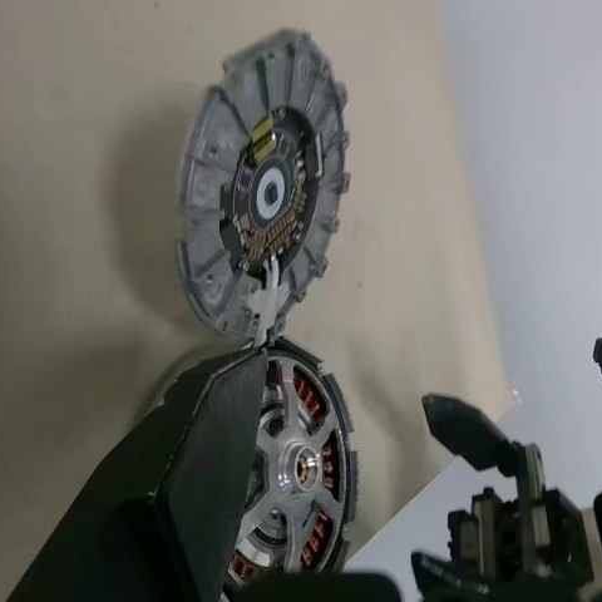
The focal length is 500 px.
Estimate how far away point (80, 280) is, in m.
0.133
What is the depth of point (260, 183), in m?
0.137
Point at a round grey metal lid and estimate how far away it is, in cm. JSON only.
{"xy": [265, 178], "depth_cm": 13.8}
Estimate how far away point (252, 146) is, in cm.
12.7
